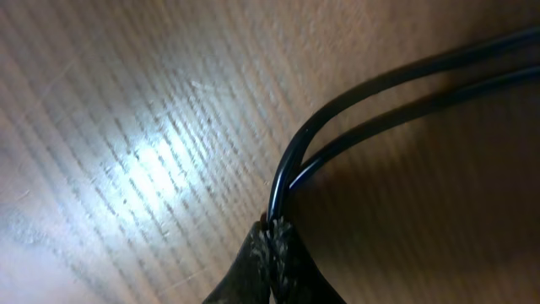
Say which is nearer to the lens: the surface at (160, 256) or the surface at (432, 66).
surface at (432, 66)
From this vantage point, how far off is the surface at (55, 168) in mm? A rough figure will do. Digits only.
101
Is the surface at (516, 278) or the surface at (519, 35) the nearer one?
surface at (519, 35)
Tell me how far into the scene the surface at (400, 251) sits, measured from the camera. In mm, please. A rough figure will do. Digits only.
96
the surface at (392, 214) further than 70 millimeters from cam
Yes.
